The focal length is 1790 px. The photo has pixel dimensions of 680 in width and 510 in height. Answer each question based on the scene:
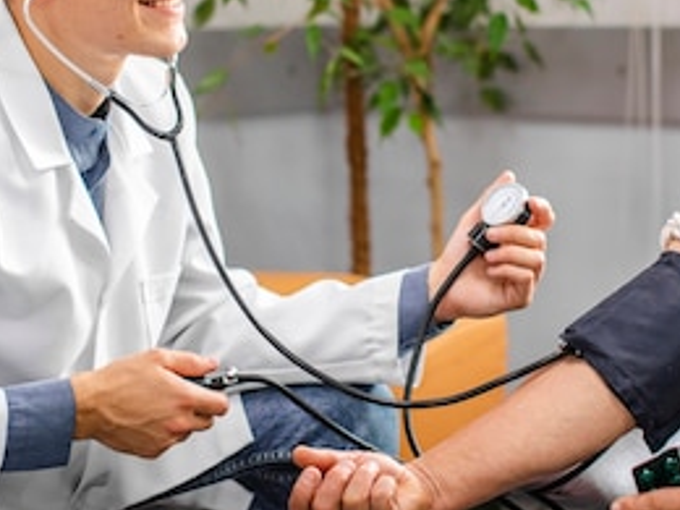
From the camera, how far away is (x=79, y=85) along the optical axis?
5.77 ft

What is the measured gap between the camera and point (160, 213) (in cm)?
187

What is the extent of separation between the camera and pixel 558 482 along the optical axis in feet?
5.59

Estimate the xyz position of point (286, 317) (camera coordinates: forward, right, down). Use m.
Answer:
(1.89, -0.06, 0.07)

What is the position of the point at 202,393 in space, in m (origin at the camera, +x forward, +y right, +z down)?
(1.51, -0.12, 0.12)

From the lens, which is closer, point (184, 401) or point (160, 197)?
point (184, 401)

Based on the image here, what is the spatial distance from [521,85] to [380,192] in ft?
1.49

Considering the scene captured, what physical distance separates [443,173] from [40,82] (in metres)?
2.24

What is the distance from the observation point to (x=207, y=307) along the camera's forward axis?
193 cm

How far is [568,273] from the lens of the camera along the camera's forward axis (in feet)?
11.9

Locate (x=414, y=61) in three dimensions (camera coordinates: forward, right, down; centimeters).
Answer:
(326, 14, -35)

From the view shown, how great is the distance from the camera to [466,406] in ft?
8.75

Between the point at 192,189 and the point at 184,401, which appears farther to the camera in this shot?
the point at 192,189

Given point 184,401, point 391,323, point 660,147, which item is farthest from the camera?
point 660,147

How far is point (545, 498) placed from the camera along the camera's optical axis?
5.40 feet

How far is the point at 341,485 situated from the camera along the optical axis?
1.53 meters

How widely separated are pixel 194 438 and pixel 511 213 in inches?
15.1

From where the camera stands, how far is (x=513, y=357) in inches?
147

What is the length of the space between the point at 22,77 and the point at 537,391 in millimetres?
570

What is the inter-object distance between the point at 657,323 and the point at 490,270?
0.61ft

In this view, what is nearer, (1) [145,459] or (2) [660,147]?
(1) [145,459]

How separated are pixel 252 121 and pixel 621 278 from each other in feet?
2.73

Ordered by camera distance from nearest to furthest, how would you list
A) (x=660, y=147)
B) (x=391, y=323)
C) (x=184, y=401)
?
(x=184, y=401), (x=391, y=323), (x=660, y=147)
